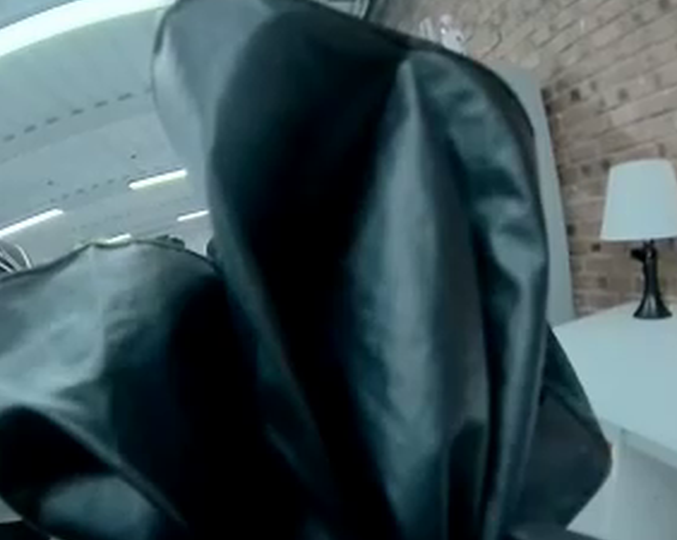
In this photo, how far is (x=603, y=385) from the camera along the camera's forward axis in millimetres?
488

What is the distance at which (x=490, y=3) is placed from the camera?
123.6 centimetres

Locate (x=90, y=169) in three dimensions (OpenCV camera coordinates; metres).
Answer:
(-3.081, -1.334, 4.113)

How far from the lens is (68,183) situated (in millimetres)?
4235

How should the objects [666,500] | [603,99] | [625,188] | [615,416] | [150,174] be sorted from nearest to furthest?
[615,416] → [666,500] → [625,188] → [603,99] → [150,174]

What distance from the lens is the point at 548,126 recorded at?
1117mm

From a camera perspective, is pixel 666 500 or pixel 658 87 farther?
pixel 658 87

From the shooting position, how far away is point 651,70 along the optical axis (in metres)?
0.713

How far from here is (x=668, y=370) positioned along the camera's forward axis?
0.464 metres

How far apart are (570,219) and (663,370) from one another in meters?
0.757

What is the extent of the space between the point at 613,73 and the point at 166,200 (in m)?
4.859

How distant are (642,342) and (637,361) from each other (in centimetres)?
10.5

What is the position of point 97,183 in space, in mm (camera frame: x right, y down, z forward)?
(-3226, -1240, 4477)

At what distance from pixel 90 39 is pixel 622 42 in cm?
309.7

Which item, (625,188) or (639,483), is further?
(625,188)

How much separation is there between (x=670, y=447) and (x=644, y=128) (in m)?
0.866

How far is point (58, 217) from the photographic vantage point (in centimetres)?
434.1

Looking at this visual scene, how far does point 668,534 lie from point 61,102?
4391 mm

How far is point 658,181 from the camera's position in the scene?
0.639m

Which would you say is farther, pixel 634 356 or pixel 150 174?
pixel 150 174

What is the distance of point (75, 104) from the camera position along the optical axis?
9.353 ft

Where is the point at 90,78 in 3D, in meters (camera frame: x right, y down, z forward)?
(-2.036, -1.639, 2.610)

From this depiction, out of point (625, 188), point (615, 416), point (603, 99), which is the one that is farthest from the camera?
point (603, 99)
